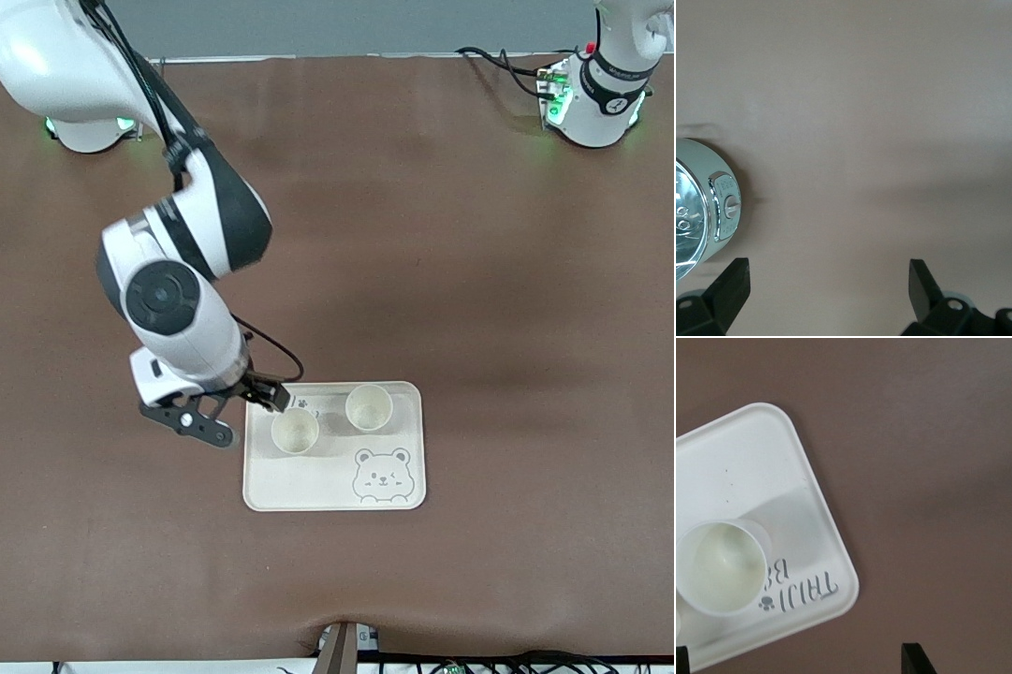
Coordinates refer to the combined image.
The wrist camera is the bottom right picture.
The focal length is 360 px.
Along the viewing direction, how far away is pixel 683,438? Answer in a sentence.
Pixel 683,438 sits about 33.5 centimeters away.
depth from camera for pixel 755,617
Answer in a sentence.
Pixel 755,617 sits about 36.4 centimeters away.
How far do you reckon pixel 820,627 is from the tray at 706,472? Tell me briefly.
About 19.6 centimeters apart.
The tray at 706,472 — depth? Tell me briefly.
34.8 centimeters or so.
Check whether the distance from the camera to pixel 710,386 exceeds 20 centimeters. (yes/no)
yes
